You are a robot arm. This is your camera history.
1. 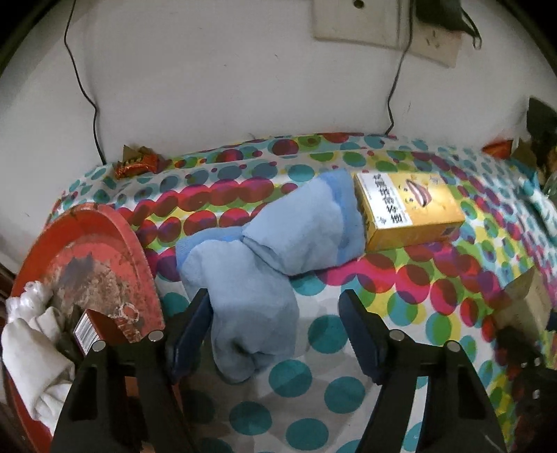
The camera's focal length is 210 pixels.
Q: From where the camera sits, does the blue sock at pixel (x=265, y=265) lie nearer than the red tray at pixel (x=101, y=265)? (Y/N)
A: Y
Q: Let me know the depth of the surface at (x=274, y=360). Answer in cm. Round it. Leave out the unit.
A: 11
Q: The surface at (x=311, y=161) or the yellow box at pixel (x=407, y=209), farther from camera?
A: surface at (x=311, y=161)
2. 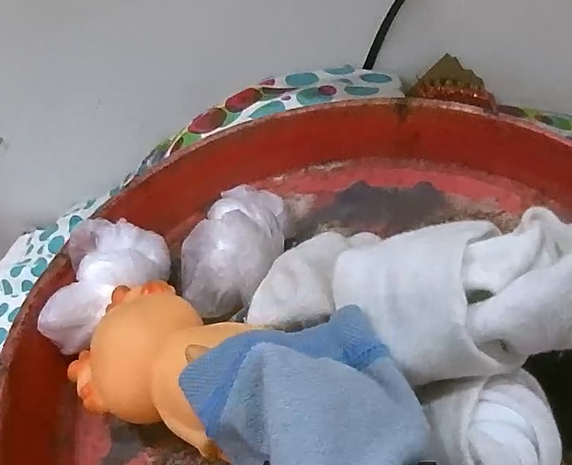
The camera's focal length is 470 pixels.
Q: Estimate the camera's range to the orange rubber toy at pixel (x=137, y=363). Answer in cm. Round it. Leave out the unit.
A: 15
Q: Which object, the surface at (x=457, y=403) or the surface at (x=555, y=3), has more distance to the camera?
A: surface at (x=555, y=3)
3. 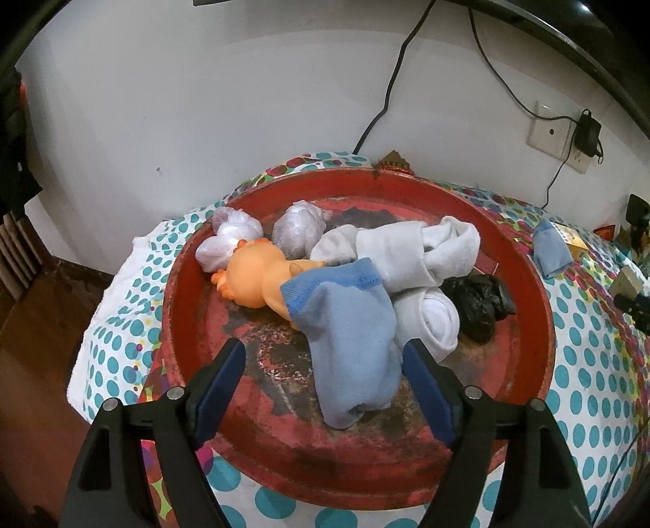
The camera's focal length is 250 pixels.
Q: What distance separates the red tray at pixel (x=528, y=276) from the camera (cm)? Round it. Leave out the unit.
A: 18
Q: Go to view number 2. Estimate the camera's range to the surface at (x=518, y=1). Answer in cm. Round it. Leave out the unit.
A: 30
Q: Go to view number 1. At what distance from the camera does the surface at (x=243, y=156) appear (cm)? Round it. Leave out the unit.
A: 21
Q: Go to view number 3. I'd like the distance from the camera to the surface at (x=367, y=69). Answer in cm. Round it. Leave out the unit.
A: 27
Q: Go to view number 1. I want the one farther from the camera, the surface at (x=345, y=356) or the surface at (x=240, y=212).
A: surface at (x=240, y=212)
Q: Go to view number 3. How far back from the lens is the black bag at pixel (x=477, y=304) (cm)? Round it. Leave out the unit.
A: 16
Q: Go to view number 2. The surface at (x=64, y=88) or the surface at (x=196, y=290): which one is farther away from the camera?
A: surface at (x=64, y=88)
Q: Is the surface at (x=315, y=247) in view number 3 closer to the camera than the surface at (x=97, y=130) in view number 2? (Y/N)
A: Y
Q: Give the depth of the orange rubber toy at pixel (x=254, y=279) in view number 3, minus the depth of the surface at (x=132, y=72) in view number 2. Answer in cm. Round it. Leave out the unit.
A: -26
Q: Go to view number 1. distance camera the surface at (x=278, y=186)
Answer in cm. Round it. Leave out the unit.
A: 18
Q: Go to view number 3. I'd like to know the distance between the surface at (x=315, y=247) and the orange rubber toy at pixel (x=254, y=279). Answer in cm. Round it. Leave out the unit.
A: 6
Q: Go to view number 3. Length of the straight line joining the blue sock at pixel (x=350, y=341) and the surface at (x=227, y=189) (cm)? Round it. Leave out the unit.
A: 46
